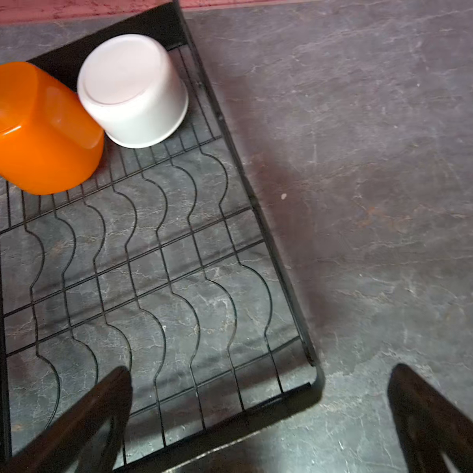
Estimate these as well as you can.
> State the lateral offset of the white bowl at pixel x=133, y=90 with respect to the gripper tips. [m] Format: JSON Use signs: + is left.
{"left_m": 0.120}
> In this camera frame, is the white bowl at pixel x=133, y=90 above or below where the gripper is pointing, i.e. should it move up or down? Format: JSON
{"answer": "up"}
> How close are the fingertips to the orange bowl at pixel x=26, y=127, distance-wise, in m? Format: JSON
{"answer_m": 0.287}
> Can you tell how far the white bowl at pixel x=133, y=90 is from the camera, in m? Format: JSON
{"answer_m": 0.264}
